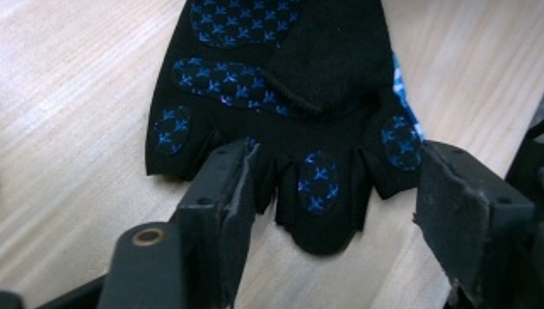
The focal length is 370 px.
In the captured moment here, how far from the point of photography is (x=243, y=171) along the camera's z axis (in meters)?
0.087

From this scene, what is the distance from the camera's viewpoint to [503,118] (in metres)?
0.130

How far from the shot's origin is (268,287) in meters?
0.106

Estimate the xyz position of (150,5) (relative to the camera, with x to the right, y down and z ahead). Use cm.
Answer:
(-5.0, -6.2, 15.7)

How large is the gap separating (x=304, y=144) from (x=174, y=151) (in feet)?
0.130

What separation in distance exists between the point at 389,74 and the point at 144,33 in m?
0.097

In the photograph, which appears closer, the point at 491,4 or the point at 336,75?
the point at 336,75

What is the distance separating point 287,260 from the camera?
0.109 m

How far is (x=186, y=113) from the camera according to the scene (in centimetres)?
12.0

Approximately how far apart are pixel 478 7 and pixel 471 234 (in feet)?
0.434

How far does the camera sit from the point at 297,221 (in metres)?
0.108

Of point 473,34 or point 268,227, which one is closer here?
point 268,227

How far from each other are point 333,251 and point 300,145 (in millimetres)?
34

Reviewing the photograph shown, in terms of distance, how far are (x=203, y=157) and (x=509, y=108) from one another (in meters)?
0.113

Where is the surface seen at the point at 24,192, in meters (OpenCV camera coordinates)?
(-0.075, 0.011, 0.120)

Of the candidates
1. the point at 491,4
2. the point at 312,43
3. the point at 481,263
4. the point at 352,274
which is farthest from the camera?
the point at 491,4

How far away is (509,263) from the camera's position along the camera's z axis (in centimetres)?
6.5

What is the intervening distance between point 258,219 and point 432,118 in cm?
7.2

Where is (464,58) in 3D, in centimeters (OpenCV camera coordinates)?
(7.9, -3.9, 14.3)

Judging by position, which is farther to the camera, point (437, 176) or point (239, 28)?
point (239, 28)

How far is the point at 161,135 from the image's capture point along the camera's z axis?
11.7 cm

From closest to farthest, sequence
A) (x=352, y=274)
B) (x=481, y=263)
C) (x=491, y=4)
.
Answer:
(x=481, y=263) < (x=352, y=274) < (x=491, y=4)

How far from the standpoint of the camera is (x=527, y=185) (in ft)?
0.644
